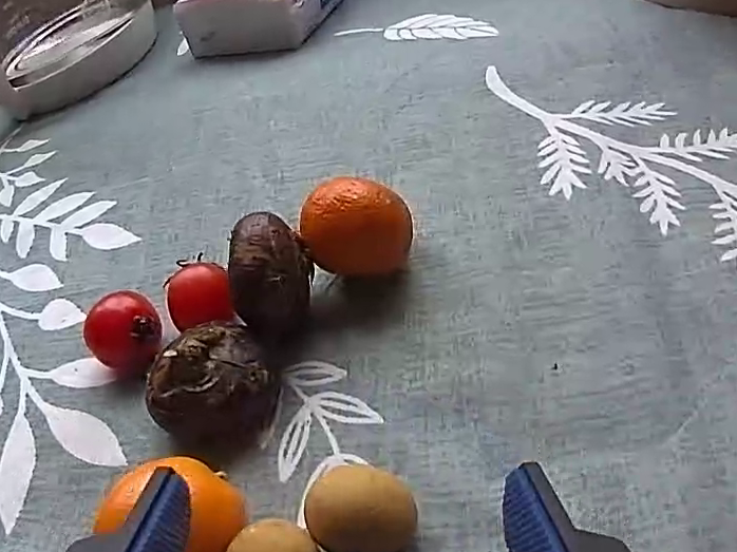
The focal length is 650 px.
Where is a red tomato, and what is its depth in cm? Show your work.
Pixel: (120, 330)
Endpoints: (107, 363), (141, 294)
Apparent size = sqrt((141 - 107)^2 + (363 - 294)^2) = 77 px
Physical size ≈ 2.8 cm
Distance from the camera = focal length * physical size / apparent size = 650 * 2.8 / 77 = 23.6 cm
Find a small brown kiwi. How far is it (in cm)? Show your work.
Pixel: (267, 259)
Endpoints: (264, 337), (274, 215)
Apparent size = sqrt((274 - 264)^2 + (337 - 215)^2) = 122 px
Physical size ≈ 4.0 cm
Distance from the camera = focal length * physical size / apparent size = 650 * 4.0 / 122 = 21.3 cm
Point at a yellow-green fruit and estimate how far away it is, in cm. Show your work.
Pixel: (361, 511)
Endpoints: (304, 511), (416, 511)
Apparent size = 416 - 304 = 112 px
Physical size ≈ 2.8 cm
Distance from the camera = focal length * physical size / apparent size = 650 * 2.8 / 112 = 16.2 cm
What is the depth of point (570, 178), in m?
0.243
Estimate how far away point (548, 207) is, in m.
0.236
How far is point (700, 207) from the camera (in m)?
0.214
